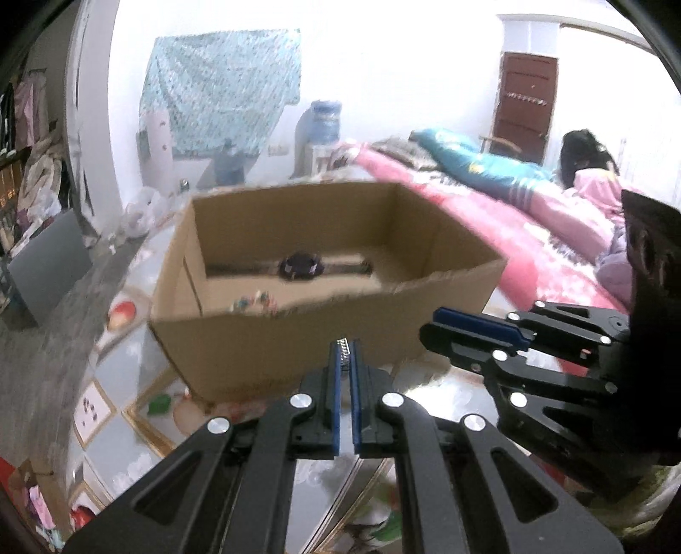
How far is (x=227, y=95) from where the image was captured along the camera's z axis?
1.53m

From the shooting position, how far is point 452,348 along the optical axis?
4.84 inches

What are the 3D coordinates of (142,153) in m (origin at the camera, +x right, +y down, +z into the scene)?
(-1.574, -1.065, 1.430)

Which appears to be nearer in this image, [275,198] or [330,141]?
[275,198]

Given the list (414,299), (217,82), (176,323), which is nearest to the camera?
(176,323)

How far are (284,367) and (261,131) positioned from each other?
2.22 m

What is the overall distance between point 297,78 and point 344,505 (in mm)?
2417

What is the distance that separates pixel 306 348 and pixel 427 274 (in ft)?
0.74

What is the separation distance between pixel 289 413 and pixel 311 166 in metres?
2.21

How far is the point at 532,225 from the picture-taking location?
53.6 cm

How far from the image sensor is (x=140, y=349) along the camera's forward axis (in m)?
0.23

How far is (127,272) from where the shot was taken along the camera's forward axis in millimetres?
326

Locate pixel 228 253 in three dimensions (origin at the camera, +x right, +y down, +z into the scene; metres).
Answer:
(-0.160, -0.048, 0.346)

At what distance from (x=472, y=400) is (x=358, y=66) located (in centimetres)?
248.6

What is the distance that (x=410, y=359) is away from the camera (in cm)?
26.1

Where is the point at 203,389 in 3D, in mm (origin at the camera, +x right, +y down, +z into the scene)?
(-113, 84, 182)

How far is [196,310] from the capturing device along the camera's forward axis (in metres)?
0.24

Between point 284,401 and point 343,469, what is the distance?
142mm

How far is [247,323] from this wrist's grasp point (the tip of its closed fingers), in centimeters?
6.1

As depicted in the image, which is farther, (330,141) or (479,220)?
(330,141)

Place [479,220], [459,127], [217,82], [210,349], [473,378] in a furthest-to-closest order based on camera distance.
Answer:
[459,127], [217,82], [479,220], [473,378], [210,349]

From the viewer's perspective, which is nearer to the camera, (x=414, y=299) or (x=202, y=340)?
(x=202, y=340)

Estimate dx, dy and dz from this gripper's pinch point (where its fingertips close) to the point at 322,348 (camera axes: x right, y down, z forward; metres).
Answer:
(-0.013, 0.011, 0.063)

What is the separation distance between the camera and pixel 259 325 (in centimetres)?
15.5

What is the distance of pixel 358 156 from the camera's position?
864 mm

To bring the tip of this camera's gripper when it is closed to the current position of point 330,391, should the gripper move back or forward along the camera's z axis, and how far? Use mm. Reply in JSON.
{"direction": "back", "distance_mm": 45}

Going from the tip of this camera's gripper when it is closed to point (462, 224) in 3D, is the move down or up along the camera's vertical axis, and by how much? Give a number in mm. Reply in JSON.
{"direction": "up", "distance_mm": 106}
